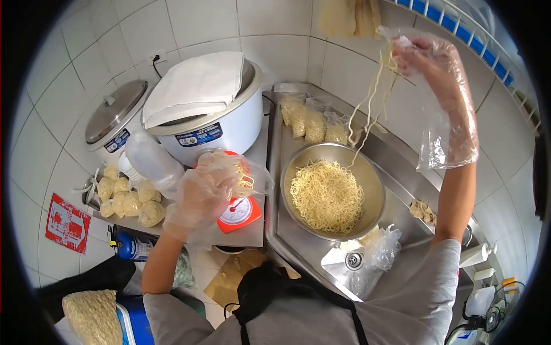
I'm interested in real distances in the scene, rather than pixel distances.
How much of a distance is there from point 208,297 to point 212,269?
0.839ft

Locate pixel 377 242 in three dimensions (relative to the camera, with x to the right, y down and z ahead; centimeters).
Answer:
(49.2, 32.9, 73.8)

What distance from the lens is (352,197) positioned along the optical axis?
0.598 metres

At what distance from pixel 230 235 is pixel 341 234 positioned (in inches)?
16.35

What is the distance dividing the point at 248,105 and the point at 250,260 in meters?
1.149

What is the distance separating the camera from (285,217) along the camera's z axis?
62.8cm

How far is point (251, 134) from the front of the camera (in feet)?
2.094

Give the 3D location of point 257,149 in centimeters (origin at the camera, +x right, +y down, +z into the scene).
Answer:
(-9.0, -11.9, 75.3)

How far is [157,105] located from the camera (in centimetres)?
38.8

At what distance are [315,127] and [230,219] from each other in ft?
1.632

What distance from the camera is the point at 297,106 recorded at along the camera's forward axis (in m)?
0.751

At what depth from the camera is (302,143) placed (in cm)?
78.6

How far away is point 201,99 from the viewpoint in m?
0.381

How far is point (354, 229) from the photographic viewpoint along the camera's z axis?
536 millimetres

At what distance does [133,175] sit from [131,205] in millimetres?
116

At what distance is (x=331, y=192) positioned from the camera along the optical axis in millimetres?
605

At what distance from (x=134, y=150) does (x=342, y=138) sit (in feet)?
2.303

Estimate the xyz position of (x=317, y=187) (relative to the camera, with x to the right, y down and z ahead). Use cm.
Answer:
(13.2, 3.6, 59.3)
